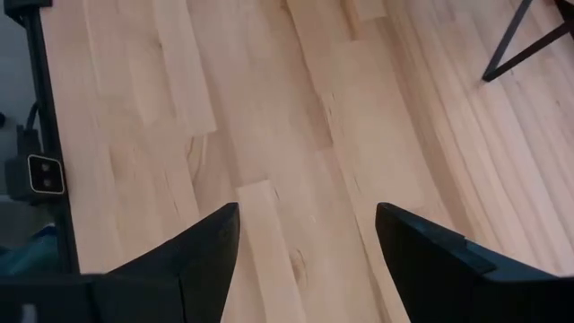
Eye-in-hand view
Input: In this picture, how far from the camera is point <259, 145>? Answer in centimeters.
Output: ~37.6 cm
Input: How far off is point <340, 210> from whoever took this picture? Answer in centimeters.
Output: ~36.6 cm
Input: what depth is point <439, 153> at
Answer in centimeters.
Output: ~38.5 cm
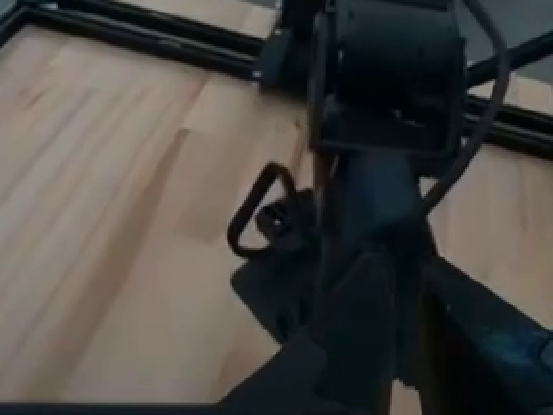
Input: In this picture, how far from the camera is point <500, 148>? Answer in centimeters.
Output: ~79.1 cm
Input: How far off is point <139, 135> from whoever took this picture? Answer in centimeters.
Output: ~71.7 cm
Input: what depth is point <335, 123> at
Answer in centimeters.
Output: ~30.9 cm
